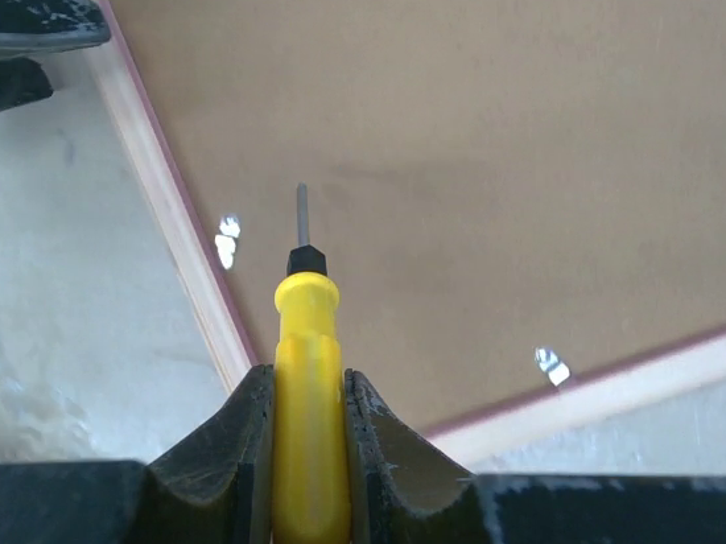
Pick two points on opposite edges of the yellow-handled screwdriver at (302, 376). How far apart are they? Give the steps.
Physical size ≈ 1.5 cm
Endpoints: (276, 376), (341, 376)
Apparent size = 341 − 276 = 65 px
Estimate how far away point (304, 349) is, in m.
0.141
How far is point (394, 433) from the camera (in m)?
0.098
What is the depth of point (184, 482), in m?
0.075
